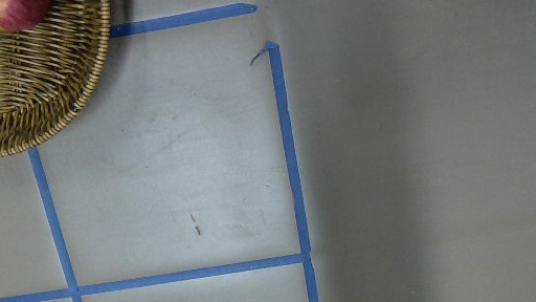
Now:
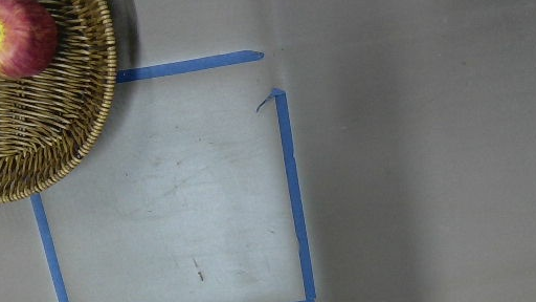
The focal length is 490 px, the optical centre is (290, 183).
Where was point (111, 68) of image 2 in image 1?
[105, 20]
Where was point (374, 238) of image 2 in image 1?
[367, 191]
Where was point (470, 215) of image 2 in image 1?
[462, 167]
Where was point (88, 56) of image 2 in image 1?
[82, 10]
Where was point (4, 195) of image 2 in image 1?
[3, 149]
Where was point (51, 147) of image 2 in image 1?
[48, 102]
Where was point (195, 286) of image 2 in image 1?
[192, 241]
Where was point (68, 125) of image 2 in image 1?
[64, 80]
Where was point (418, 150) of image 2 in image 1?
[410, 102]
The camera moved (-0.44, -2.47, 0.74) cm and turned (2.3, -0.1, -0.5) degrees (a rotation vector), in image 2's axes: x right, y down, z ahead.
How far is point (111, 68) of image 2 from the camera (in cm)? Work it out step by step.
Same point in image 1: (105, 20)
Lens distortion: small
Without the rotation = (105, 20) rotated by (-2.3, 0.1, 0.5) degrees = (110, 40)
Parallax in y = 40 - 68 = -28 px
Pixels from centre = 40 - 183 = -143 px
Depth = (focal length · move down - pixels from centre · move ahead) / parallax = (490 · (-2.47) - (-143) · 0.74) / (-28) = (-1210.3 - (-105.82)) / (-28) = -1104.48 / (-28) = 39.4 cm
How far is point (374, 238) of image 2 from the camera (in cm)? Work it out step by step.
Same point in image 1: (367, 191)
Lens distortion: small
Without the rotation = (367, 191) rotated by (-2.3, 0.1, 0.5) degrees = (368, 211)
Parallax in y = 211 - 238 = -27 px
Pixels from centre = 211 - 183 = 28 px
Depth = (focal length · move down - pixels from centre · move ahead) / parallax = (490 · (-2.47) - 28 · 0.74) / (-27) = (-1210.3 - 20.72) / (-27) = -1231.02 / (-27) = 45.6 cm
